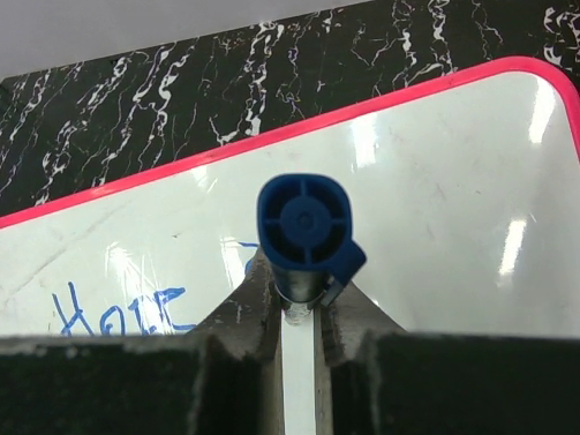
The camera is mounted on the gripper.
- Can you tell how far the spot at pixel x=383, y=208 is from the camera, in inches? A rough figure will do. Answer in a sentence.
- The spot at pixel x=383, y=208 sits 8 in from the camera.
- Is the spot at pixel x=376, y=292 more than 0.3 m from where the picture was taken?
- No
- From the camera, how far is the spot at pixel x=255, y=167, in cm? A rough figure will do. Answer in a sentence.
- The spot at pixel x=255, y=167 appears at a camera distance of 22 cm.
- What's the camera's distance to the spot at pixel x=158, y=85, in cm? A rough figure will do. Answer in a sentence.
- In camera coordinates, the spot at pixel x=158, y=85 has a depth of 60 cm.
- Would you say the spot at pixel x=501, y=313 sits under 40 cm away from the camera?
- Yes
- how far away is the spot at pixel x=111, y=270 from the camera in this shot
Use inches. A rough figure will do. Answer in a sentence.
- The estimated depth of the spot at pixel x=111, y=270 from the camera is 10 in.
